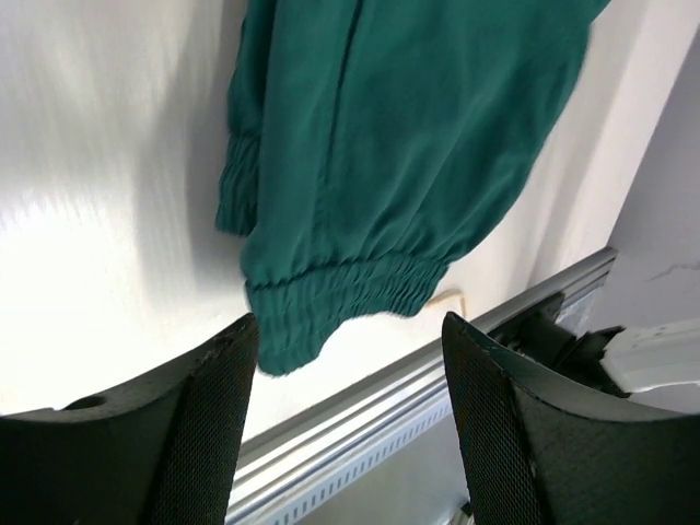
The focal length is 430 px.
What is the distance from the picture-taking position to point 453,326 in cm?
12.9

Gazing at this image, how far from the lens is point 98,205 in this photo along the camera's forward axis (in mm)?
189

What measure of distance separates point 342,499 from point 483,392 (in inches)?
17.75

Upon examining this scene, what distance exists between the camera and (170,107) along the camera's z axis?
190 millimetres

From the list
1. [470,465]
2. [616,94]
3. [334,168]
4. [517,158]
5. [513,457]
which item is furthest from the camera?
[616,94]

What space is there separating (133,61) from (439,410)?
0.511m

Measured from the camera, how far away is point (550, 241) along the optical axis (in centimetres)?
55.2

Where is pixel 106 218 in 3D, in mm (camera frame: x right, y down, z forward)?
(-112, -23, 193)

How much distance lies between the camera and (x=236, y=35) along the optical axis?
19.4cm

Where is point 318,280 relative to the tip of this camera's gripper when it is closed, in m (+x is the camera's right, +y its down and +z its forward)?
(-0.015, -0.011, 0.067)

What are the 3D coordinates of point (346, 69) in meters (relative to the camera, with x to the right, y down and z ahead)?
(-0.002, -0.089, 0.189)

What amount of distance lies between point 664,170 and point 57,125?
0.822m

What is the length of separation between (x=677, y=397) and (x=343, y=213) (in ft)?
2.570

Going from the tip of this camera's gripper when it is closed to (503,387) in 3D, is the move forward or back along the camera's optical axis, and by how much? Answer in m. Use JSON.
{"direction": "back", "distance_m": 0.064}

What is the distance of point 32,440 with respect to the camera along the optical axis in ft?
0.149

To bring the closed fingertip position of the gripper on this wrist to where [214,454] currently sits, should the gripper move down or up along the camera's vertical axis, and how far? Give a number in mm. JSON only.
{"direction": "down", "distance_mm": 27}

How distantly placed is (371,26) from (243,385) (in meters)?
0.163

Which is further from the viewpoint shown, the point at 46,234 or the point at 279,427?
the point at 279,427

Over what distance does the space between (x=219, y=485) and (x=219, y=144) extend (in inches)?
6.35

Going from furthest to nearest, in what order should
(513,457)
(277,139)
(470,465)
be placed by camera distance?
(277,139), (470,465), (513,457)

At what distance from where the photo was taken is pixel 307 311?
0.708 ft

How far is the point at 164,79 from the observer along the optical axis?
18.3cm

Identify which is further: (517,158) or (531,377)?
(517,158)

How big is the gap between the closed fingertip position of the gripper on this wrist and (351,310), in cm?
10.9

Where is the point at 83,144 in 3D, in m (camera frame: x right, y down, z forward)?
(-0.111, -0.051, 0.175)

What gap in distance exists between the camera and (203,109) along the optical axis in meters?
0.200

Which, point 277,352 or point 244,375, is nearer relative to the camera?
point 244,375
